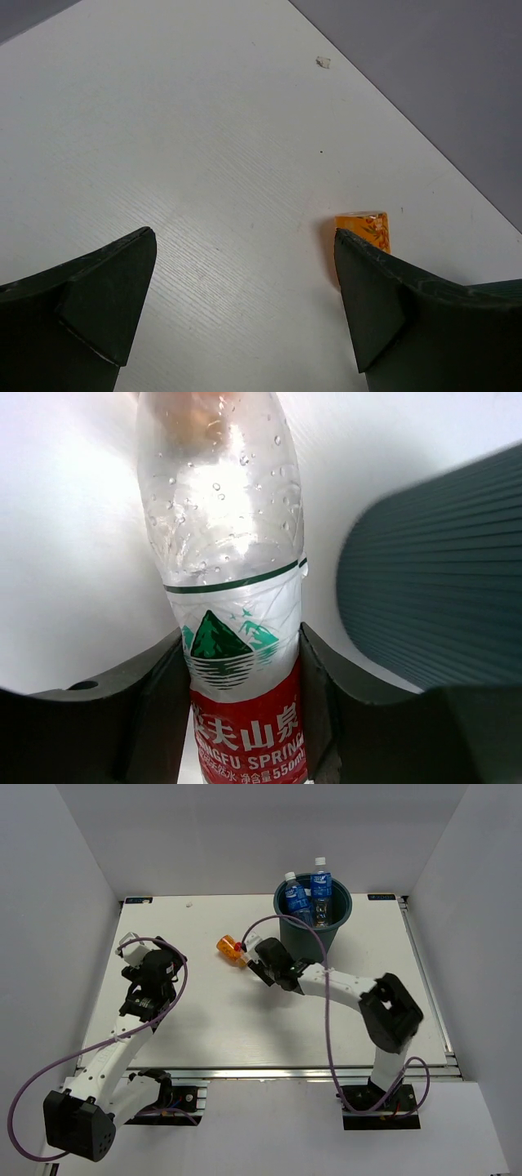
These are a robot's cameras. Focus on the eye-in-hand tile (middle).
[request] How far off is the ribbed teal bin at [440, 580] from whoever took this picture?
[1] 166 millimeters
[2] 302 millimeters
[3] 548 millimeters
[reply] 1
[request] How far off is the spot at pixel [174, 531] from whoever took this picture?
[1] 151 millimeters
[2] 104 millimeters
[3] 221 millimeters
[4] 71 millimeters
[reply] 2
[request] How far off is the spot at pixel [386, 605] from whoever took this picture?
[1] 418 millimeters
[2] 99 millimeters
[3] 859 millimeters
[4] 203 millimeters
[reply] 4
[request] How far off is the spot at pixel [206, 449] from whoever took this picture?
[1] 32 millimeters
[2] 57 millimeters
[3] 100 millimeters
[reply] 3
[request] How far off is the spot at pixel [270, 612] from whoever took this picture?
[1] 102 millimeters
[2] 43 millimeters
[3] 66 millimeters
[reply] 1
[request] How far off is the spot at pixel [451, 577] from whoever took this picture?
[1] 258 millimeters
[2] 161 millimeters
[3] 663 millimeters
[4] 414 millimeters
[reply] 2
